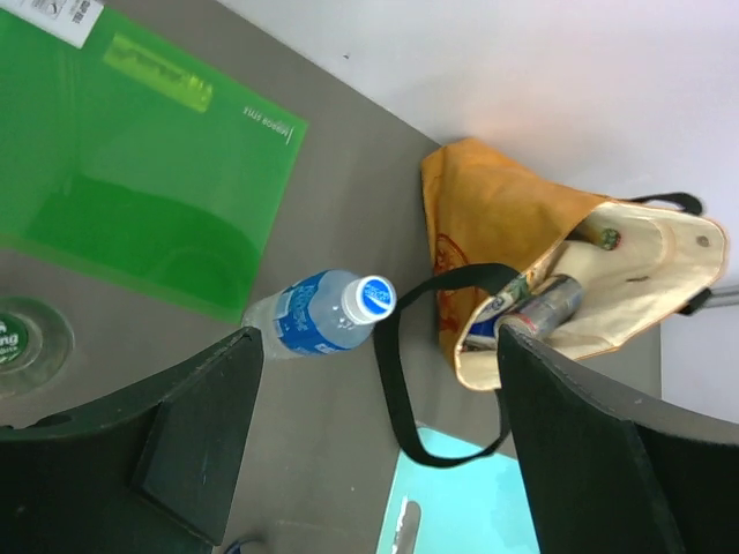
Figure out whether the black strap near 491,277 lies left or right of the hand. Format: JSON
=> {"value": "right"}
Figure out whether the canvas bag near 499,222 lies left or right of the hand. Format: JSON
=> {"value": "right"}
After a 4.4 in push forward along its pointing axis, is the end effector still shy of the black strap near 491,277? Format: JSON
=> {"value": true}
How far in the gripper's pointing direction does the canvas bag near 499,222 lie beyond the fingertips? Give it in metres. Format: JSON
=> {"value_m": 0.256}
